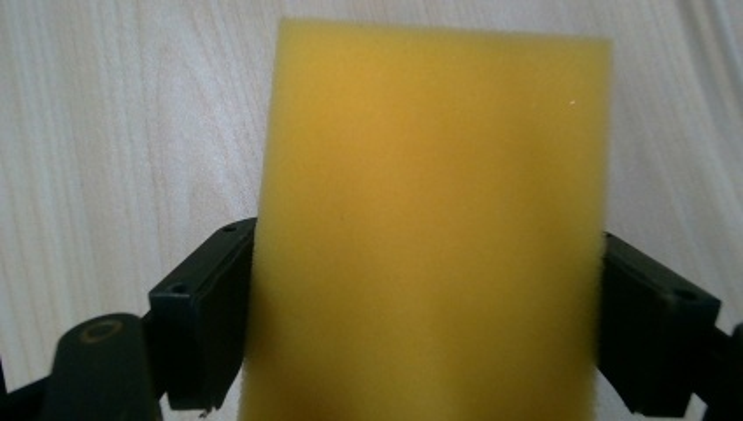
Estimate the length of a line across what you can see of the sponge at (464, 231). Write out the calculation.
Real size ≈ 6.1 cm
Endpoints: (258, 219), (602, 240)
Apparent size = sqrt((602 - 258)^2 + (240 - 219)^2) = 345 px
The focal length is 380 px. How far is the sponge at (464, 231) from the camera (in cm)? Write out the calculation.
Distance from the camera = focal length * real size / apparent size = 380 * 6.1 / 345 = 6.7 cm
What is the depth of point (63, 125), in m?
0.116
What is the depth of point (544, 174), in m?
0.063
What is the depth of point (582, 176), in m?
0.065
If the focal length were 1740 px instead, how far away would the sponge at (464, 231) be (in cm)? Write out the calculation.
Distance from the camera = focal length * real size / apparent size = 1740 * 6.1 / 345 = 30.8 cm
